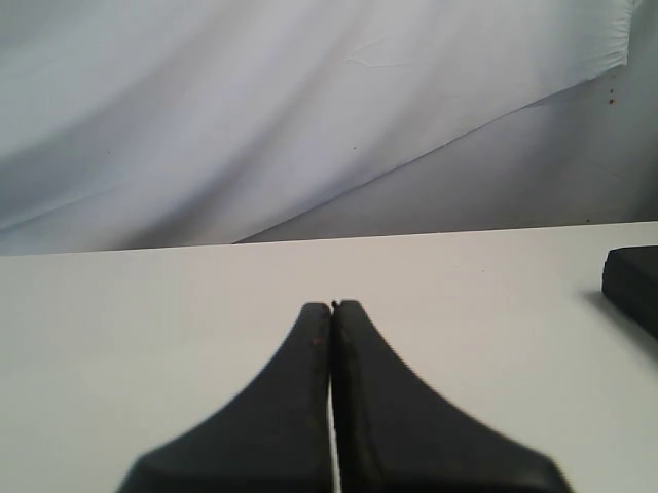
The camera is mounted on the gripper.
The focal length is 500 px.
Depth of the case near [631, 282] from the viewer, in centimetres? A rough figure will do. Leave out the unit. 49
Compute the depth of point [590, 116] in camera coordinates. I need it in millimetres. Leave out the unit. 914
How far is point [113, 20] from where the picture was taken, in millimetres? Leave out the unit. 765
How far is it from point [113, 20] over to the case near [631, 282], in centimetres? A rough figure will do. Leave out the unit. 76
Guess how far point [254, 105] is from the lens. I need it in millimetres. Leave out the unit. 835
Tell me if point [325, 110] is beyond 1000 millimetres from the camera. no
